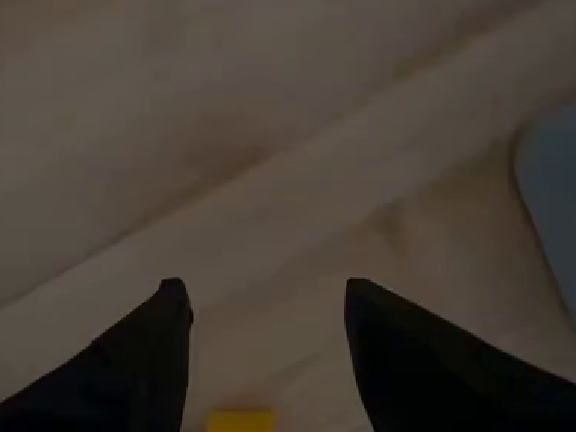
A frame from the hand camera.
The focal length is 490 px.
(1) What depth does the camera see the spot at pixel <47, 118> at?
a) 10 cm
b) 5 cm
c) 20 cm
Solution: c) 20 cm
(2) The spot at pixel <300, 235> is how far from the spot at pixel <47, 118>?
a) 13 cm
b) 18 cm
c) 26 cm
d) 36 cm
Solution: a) 13 cm
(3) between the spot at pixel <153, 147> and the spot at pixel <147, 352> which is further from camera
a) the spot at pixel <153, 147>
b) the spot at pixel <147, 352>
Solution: a) the spot at pixel <153, 147>
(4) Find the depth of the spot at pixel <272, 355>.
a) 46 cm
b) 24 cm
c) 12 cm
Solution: b) 24 cm
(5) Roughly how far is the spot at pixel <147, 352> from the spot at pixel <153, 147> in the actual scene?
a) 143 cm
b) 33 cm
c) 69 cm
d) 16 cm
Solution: d) 16 cm
